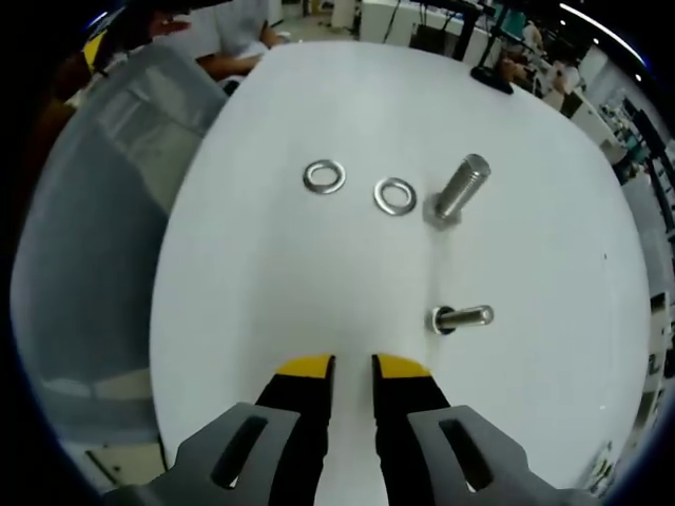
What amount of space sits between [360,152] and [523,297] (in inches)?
7.83

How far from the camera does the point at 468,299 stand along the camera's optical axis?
14.8cm

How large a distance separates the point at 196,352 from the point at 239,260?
8.0 centimetres

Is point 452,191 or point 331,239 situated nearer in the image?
point 452,191

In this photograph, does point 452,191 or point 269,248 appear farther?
point 269,248

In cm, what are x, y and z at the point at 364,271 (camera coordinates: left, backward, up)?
(-1.3, -15.4, -0.9)

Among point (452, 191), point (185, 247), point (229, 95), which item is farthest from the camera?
point (229, 95)

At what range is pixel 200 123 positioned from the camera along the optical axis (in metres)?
0.222

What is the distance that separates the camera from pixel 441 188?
179 millimetres

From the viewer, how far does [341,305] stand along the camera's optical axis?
0.479ft

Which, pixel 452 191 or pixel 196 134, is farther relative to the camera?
pixel 196 134

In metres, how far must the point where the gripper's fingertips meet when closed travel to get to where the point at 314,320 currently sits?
0.036

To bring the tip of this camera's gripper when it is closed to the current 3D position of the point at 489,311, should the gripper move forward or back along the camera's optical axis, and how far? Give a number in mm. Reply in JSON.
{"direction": "back", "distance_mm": 39}

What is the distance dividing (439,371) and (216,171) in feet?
0.843

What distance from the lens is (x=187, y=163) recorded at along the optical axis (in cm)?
21.1

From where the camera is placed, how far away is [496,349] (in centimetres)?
13.6

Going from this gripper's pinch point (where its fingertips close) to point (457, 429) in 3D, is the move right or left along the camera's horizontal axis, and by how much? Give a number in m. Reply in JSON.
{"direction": "right", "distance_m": 0.031}

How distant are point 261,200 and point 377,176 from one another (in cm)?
9.9

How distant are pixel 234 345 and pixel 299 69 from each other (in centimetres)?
37.8

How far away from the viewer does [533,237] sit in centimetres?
16.8

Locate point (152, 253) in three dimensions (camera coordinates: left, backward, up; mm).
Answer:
(186, -156, 4)

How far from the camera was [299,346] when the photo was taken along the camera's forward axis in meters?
0.136

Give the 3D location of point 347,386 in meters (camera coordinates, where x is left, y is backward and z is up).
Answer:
(-0.002, -0.129, -0.083)

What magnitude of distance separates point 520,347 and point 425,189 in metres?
0.162

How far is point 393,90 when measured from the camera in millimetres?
233

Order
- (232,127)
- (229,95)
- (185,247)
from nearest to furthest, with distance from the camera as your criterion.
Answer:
(185,247), (232,127), (229,95)

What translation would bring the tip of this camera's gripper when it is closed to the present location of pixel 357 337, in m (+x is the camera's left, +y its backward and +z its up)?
(-0.004, -0.014, 0.010)
